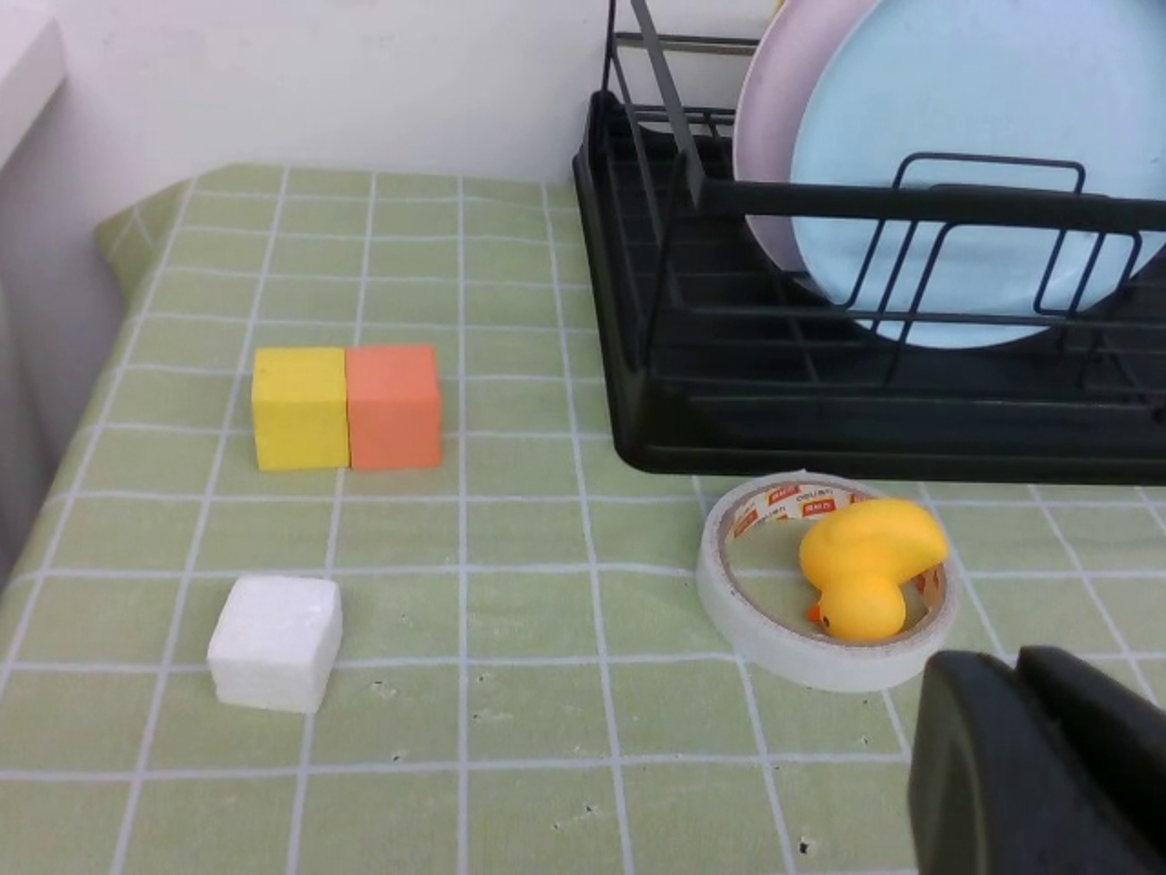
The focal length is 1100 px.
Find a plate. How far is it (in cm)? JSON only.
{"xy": [1059, 81], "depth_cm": 49.2}
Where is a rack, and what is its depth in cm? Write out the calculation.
Location: (738, 374)
Edge pixels: (585, 234), (1137, 250)
Span in the image = sqrt((1137 - 585)^2 + (250 - 234)^2) = 552 px
Real span: about 27.2 cm
Distance = focal length * real span / span in the image = 1100 * 27.2 / 552 = 54.2 cm
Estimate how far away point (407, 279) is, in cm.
57.5
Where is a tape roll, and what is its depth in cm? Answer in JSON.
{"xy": [815, 660], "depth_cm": 37.9}
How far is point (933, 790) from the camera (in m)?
0.107
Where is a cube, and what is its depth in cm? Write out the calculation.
Location: (274, 648)
Edge pixels: (268, 710), (281, 577)
Span in the image = sqrt((281 - 268)^2 + (710 - 577)^2) = 134 px
Real span: about 4.3 cm
Distance = focal length * real span / span in the image = 1100 * 4.3 / 134 = 35.3 cm
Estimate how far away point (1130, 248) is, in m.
0.512
